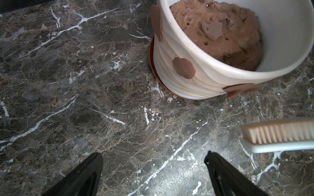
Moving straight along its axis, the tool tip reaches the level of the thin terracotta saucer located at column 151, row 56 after 22.6 cm.
